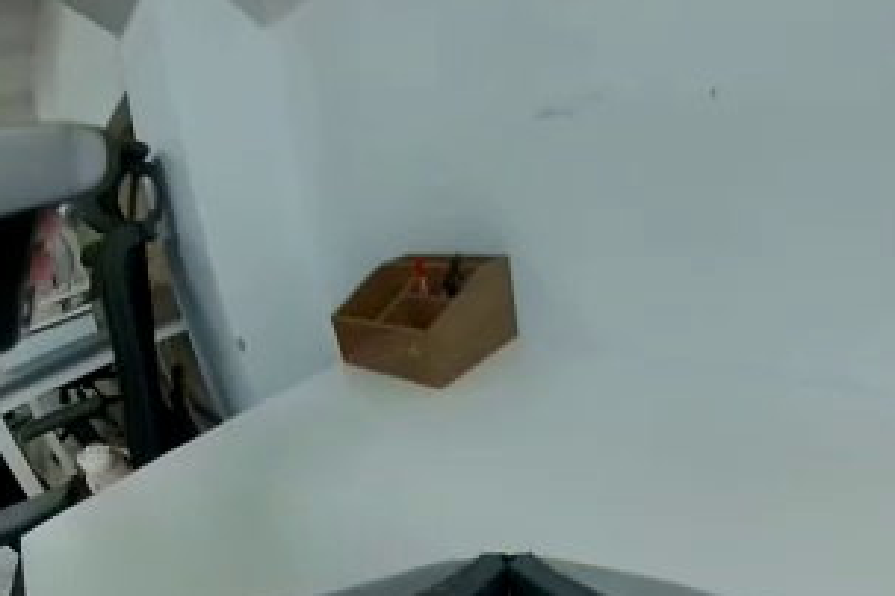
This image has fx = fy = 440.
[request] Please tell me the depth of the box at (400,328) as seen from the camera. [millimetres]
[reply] 501
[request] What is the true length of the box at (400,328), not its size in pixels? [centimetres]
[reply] 23.7
